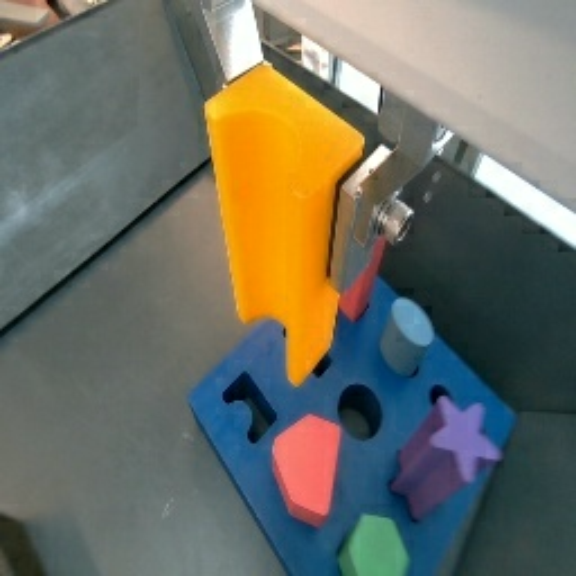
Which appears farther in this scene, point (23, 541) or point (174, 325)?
point (174, 325)

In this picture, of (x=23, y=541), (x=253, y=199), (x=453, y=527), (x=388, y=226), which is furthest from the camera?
(x=23, y=541)

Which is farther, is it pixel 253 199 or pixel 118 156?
pixel 118 156

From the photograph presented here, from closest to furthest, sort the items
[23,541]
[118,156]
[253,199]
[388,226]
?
[388,226], [253,199], [23,541], [118,156]

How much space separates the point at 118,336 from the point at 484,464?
0.39 m

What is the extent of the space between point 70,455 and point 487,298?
45.5 cm

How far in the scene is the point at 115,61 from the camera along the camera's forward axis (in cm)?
49.6

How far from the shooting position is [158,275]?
46.9cm

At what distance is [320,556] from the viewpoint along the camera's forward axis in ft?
0.94

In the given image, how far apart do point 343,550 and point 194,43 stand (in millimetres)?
534

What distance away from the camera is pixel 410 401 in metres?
0.34

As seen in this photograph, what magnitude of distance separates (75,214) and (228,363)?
27.4 centimetres

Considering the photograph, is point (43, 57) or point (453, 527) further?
point (43, 57)

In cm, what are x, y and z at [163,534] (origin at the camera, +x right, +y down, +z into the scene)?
(-11.4, 17.8, 33.5)

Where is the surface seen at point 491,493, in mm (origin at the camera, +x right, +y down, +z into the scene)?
(212, 156, 350)

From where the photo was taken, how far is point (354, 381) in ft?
1.16

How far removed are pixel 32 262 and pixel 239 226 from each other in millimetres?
407

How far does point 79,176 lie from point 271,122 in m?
0.44

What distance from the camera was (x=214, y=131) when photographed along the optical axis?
0.414 ft

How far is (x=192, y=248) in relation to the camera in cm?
49.0

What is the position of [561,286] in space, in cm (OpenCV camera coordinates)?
(25.4, -0.1, 31.5)

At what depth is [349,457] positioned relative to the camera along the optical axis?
12.62 inches

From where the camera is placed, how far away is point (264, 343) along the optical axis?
37.1 cm
